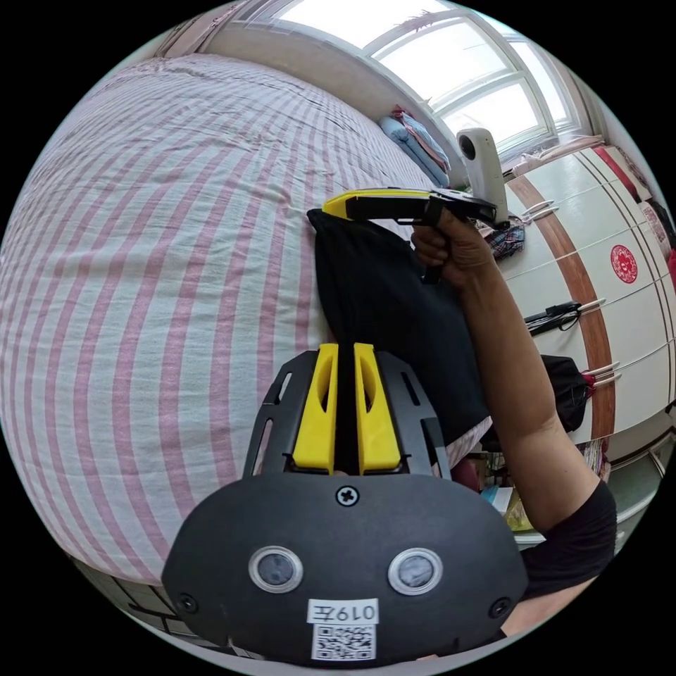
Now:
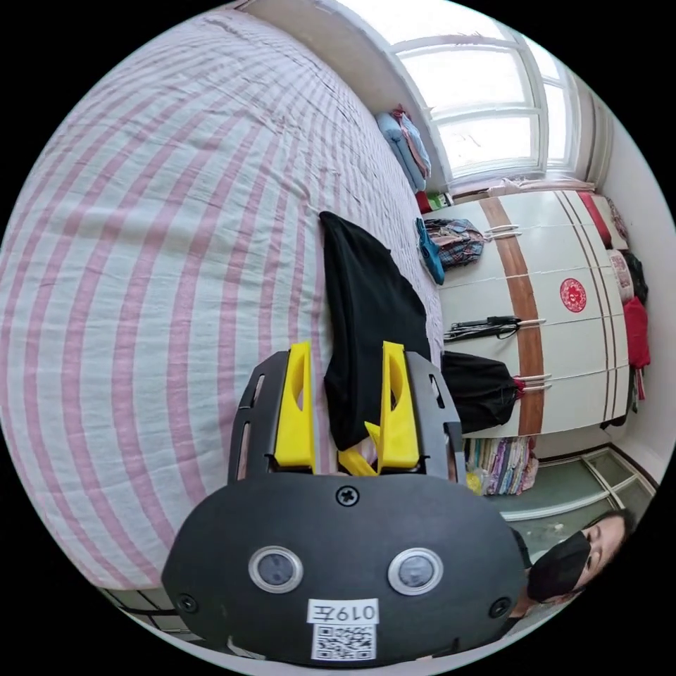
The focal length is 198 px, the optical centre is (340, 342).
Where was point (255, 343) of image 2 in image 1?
[208, 361]
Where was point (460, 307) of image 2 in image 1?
[517, 302]
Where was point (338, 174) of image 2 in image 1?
[330, 174]
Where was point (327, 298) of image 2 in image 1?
[319, 303]
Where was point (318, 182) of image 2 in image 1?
[304, 185]
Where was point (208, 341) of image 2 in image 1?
[153, 359]
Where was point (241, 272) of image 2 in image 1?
[197, 285]
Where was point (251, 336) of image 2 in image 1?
[204, 353]
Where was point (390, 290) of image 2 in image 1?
[418, 287]
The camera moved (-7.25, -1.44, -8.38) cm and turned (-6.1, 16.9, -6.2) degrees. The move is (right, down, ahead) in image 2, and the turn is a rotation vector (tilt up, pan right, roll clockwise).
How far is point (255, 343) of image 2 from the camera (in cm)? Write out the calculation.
In image 1: (208, 361)
Lens distortion: too large to triangulate
Depth by eye ≈ 20.0 cm
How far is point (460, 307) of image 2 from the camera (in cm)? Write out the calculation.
In image 1: (517, 302)
Lens distortion: too large to triangulate
Depth by eye ≈ 204.4 cm
